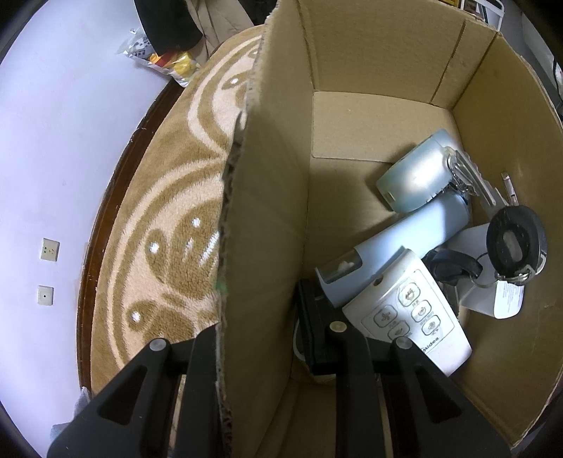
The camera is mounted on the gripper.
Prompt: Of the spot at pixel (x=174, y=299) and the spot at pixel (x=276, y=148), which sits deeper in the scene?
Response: The spot at pixel (x=174, y=299) is the more distant one.

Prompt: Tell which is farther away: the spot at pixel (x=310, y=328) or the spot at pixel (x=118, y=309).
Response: It's the spot at pixel (x=118, y=309).

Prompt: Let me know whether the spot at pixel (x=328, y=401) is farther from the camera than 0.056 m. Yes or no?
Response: yes

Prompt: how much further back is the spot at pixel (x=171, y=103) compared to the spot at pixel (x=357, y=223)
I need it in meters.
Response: Around 0.735 m deeper.

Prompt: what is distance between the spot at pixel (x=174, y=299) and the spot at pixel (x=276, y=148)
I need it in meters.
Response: Around 0.162 m.

